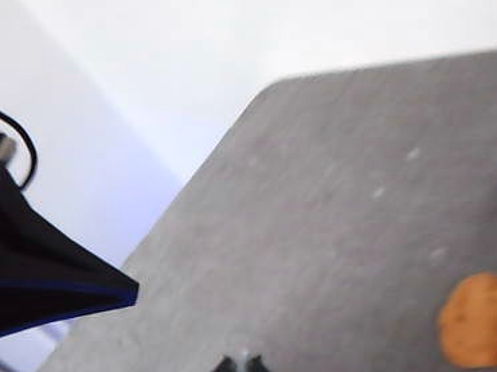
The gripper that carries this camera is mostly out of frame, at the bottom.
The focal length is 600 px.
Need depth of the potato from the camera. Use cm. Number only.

50.3

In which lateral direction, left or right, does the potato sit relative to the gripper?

right

